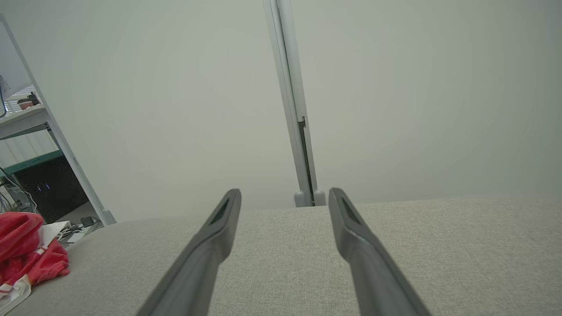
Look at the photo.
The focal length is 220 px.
[request] Is the spot at pixel 359,274 or the spot at pixel 223,11 the nearer one? Answer in JSON.
[reply] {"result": "spot at pixel 359,274"}
[request] camera distance: the spot at pixel 377,164 less than the spot at pixel 81,297? Answer in JSON.
[reply] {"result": false}
[request] Not the pixel distance, the real one: how far is the spot at pixel 223,11 from the spot at pixel 153,102? Give it in cm. Answer in JSON.
[reply] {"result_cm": 38.9}
[request] How far into the scene is the spot at pixel 471,157, counting from the camera? Give it in cm. Answer in JSON.
[reply] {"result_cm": 62.9}
[request] Give the 3D distance separating the spot at pixel 81,297 and the spot at pixel 377,164. Give it in cm. Answer in JSON.
[reply] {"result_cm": 75.6}
[request] From where this photo was taken, how far away is the spot at pixel 235,138? Give it in cm. Answer in JSON.
[reply] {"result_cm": 75.7}
[request] i need the depth for the spot at pixel 153,102
Give it in cm. Answer in JSON.
[reply] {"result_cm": 76.1}
